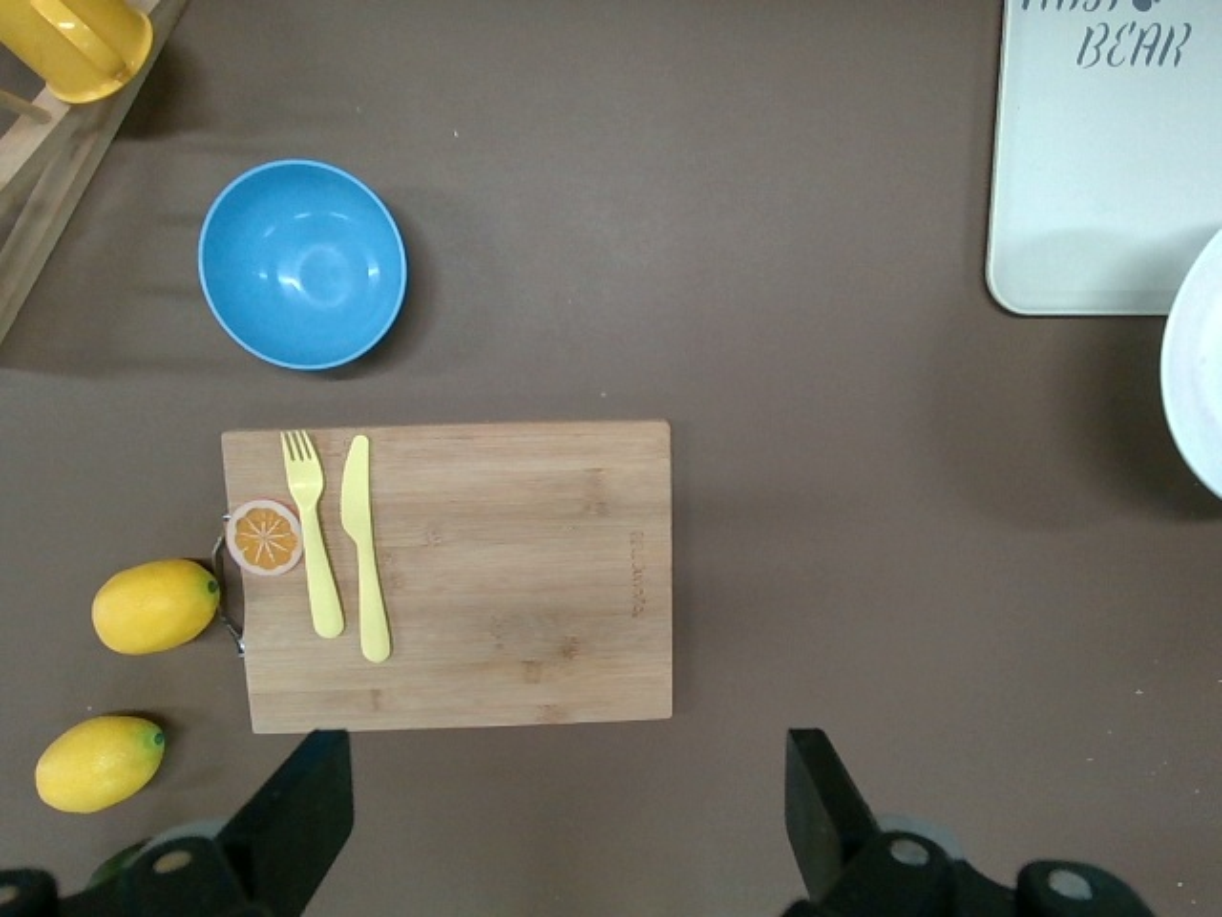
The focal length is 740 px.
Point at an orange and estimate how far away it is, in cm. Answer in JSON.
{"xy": [264, 530], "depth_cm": 54.8}
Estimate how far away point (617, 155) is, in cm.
53.6
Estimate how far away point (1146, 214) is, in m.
0.558
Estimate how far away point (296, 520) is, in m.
0.547
